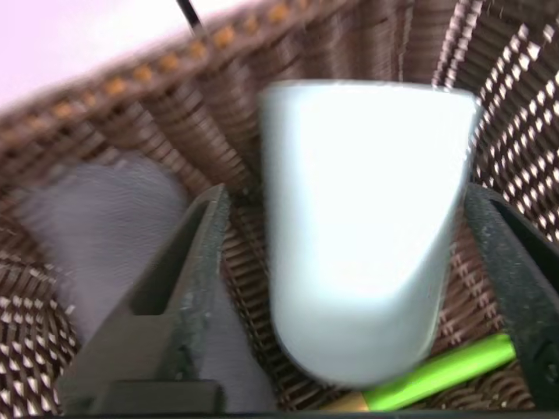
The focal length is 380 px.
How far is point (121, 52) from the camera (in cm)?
13.0
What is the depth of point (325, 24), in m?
0.14
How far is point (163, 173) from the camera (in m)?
0.17
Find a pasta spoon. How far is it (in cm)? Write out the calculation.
Position in the image: (441, 372)
Opposite edges: (414, 370), (425, 398)
Span in the image = √((425 - 414)² + (398 - 370)²) = 30 px
Physical span ≈ 1.3 cm
Distance from the camera = focal length · physical span / span in the image = 380 · 1.3 / 30 = 16.5 cm
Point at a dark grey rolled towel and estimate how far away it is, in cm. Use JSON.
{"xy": [103, 233], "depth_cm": 14.8}
